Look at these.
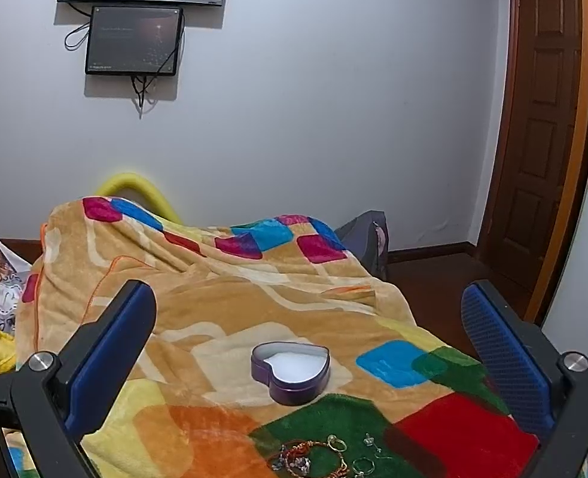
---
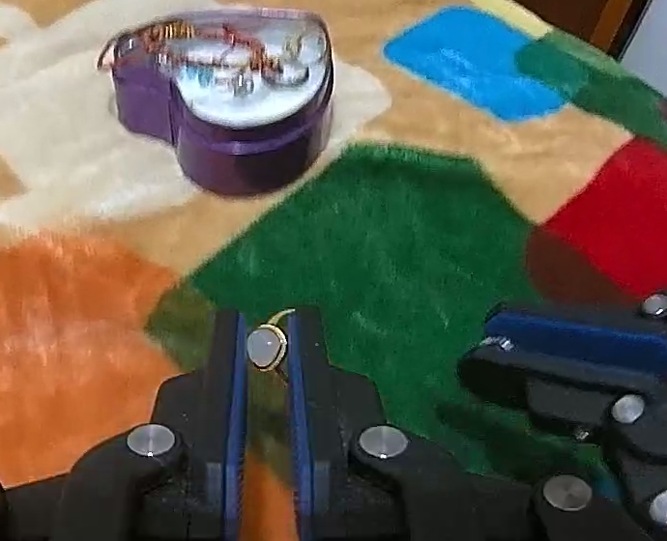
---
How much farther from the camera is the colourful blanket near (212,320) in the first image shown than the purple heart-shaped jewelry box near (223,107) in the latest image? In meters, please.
0.31 metres
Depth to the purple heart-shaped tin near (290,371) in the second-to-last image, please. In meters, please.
0.44 metres
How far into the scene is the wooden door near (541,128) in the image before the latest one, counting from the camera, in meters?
1.64 metres
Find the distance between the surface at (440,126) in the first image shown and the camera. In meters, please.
1.88 metres
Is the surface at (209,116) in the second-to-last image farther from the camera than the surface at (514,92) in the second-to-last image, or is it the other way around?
The surface at (514,92) in the second-to-last image
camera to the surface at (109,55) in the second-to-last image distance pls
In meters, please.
1.18 metres
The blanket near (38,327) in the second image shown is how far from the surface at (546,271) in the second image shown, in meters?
0.18 metres
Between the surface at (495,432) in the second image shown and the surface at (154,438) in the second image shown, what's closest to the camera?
The surface at (154,438) in the second image shown
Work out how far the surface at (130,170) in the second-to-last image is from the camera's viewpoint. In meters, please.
1.46 metres
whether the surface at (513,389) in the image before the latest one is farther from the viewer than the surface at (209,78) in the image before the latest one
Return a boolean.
False
